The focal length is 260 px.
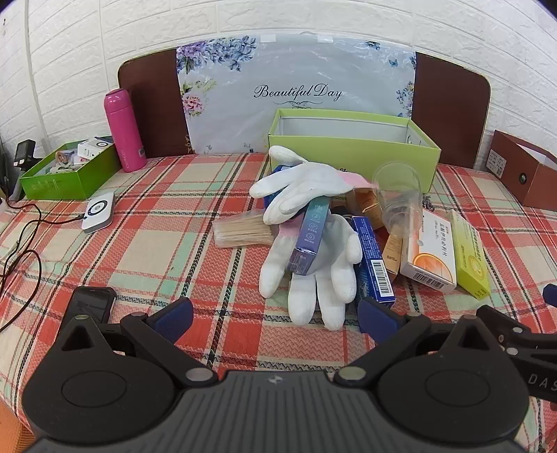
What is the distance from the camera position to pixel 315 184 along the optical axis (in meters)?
0.28

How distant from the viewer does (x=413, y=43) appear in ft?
1.20

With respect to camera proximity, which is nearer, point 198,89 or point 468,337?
point 468,337

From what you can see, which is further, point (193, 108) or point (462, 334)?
point (193, 108)

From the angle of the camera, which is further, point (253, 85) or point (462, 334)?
point (253, 85)

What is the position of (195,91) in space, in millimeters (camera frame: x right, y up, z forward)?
(-165, 300, 461)

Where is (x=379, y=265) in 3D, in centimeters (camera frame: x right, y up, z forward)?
(9.5, -2.7, 22.1)

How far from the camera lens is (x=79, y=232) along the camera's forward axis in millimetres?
355

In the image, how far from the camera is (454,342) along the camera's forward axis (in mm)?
64

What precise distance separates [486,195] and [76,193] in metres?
0.86

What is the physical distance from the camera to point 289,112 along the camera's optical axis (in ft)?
1.58

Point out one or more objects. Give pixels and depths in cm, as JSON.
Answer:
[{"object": "green box", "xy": [351, 153], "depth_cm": 36.8}, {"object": "plaid table", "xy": [146, 244], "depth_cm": 33.2}]

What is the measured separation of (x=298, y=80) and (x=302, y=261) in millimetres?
383

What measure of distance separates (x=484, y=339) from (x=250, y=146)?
551 millimetres

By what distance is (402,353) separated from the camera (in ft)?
0.22

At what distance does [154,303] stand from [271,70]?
44.9 cm

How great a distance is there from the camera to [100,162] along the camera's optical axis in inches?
18.19

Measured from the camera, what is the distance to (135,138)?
0.50 m
